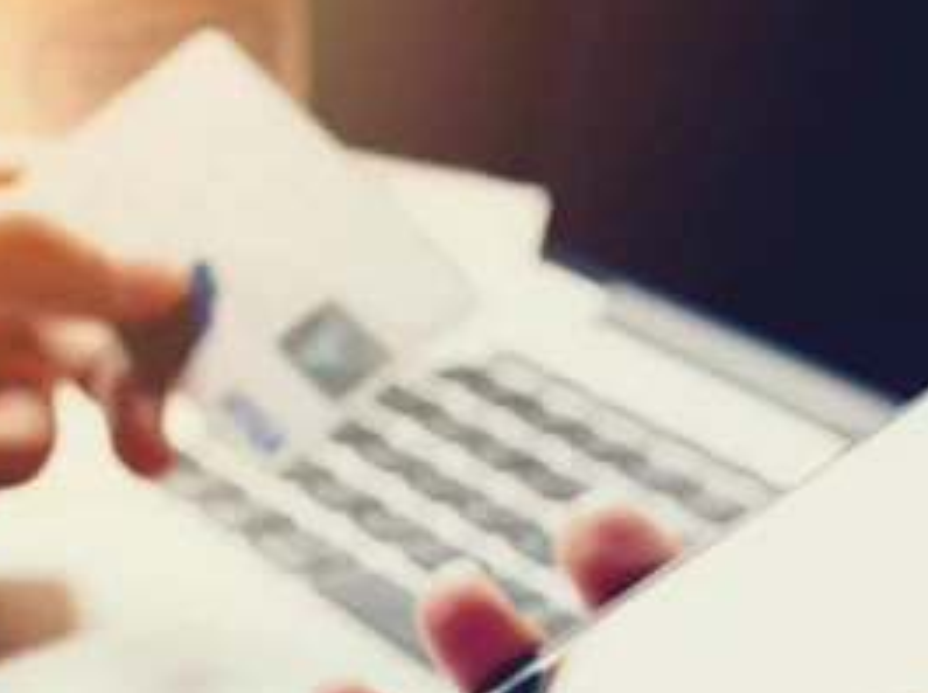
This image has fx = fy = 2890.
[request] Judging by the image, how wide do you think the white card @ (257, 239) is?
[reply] 7.3 centimetres
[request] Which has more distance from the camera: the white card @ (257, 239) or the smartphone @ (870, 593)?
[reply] the white card
